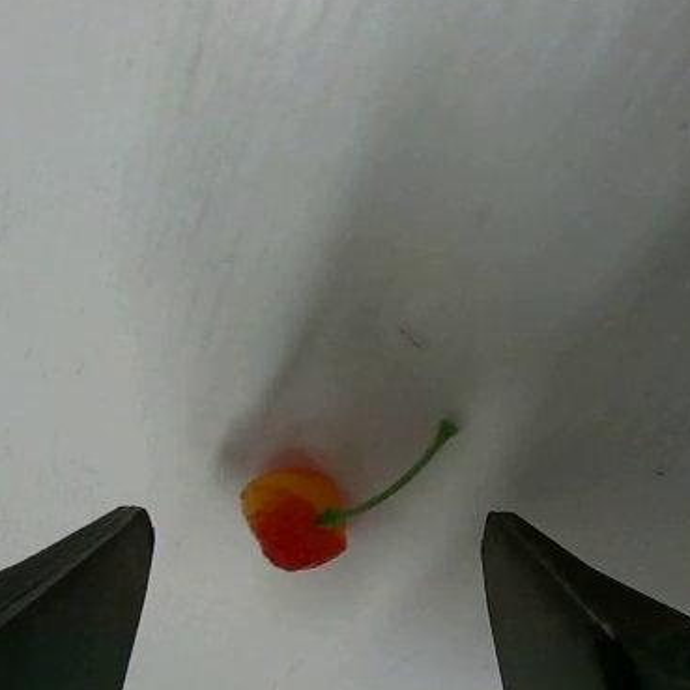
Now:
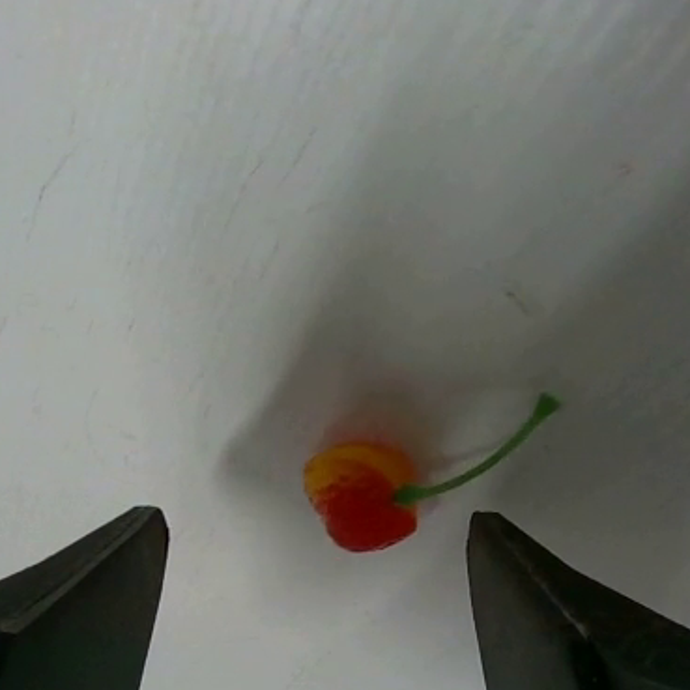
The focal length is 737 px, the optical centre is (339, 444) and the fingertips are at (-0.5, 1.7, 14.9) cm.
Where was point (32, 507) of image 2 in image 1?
[17, 537]
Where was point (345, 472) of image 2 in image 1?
[269, 498]
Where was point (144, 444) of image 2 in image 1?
[106, 477]
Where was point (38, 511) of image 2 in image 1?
[22, 540]
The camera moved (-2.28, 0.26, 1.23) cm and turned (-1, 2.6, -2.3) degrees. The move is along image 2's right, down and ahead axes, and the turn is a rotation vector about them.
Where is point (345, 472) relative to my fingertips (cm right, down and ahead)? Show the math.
Match in image 1: (269, 498)
Lens distortion: small
With the camera's turn undone = (269, 498) rotated by (1, -2.6, 2.3) degrees = (233, 482)
Parallax in x = 233 − 345 = -112 px
Pixels from centre = 233 − 339 = -106 px
Depth = (focal length × move right − pixels from centre × move ahead) / parallax = (737 × (-2.28) − (-106) × 1.23) / (-112) = (-1680.36 − (-130.38)) / (-112) = -1549.98 / (-112) = 13.8 cm
Right of the camera = (x − centre x) × depth / focal length = (345 − 339) × 13.8 / 737 = 0.1 cm
Down from the camera = (y − centre y) × depth / focal length = (472 − 444) × 13.8 / 737 = 0.5 cm
From the fingertips = (right, down, depth) − fingertips = (0.1, 0.5, 13.8) − (-0.5, 1.7, 14.9) = (0.6, -1.2, -1.1) cm
If I closed now, would that point be between the fingertips? maybe
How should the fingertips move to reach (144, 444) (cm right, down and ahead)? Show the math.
Match in image 1: (106, 477)
Lens distortion: small
With the camera's turn undone = (106, 477) rotated by (1, -2.6, 2.3) degrees = (68, 454)
Parallax in x = 68 − 144 = -76 px
Pixels from centre = 68 − 339 = -271 px
Depth = (focal length × move right − pixels from centre × move ahead) / parallax = (737 × (-2.28) − (-271) × 1.23) / (-76) = (-1680.36 − (-333.33)) / (-76) = -1347.03 / (-76) = 17.7 cm
Right of the camera = (x − centre x) × depth / focal length = (144 − 339) × 17.7 / 737 = -4.7 cm
Down from the camera = (y − centre y) × depth / focal length = (444 − 444) × 17.7 / 737 = 0.0 cm
From the fingertips = (right, down, depth) − fingertips = (-4.7, 0.0, 17.7) − (-0.5, 1.7, 14.9) = (-4.2, -1.7, 2.8) cm
If I closed now, would that point be between the fingertips? no
